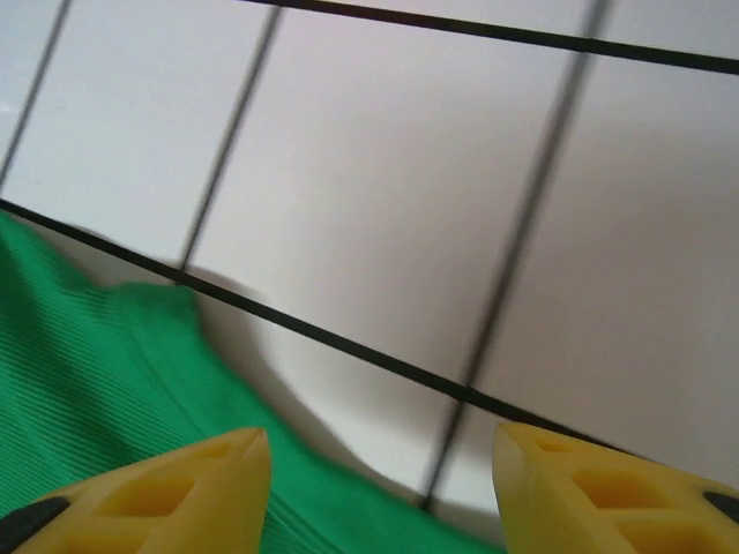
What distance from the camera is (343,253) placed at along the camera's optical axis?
0.448ft

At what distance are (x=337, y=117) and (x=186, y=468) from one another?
0.357ft

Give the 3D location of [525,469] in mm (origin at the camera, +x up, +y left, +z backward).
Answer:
(-30, -26, -74)

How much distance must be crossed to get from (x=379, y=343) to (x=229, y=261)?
0.187 ft

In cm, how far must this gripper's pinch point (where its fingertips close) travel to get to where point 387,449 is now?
3.5

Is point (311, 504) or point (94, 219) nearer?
point (311, 504)

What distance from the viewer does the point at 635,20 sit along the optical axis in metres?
0.12

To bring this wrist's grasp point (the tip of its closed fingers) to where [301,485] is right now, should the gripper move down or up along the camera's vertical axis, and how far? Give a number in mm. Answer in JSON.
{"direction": "down", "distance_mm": 23}

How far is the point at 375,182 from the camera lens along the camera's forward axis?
136mm

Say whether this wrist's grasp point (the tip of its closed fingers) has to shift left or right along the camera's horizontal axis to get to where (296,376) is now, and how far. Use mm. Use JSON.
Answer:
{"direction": "left", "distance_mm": 24}

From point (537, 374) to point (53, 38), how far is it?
22.3 cm

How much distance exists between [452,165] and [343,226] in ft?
0.12

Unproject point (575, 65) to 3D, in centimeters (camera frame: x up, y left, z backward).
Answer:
(5.9, -5.6, -12.3)

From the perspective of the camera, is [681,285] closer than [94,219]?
Yes

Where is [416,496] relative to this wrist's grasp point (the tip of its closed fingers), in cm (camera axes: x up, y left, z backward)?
(-2.3, -1.1, -2.9)

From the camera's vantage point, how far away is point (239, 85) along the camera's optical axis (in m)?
0.15

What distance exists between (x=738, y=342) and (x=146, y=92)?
0.20 metres

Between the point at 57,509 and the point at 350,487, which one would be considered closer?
the point at 57,509

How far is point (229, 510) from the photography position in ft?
0.23

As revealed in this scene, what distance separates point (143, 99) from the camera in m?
0.17

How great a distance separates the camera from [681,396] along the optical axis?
0.11 m

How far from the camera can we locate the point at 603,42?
121mm

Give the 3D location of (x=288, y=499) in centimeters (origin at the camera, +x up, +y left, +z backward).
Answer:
(-6.1, 2.3, -12.8)

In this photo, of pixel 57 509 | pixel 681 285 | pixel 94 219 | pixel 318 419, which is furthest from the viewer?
pixel 94 219

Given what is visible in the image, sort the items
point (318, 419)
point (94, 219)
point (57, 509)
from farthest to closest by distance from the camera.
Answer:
point (94, 219) > point (318, 419) > point (57, 509)

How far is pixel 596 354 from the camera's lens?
4.46 inches

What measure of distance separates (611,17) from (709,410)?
4.06 inches
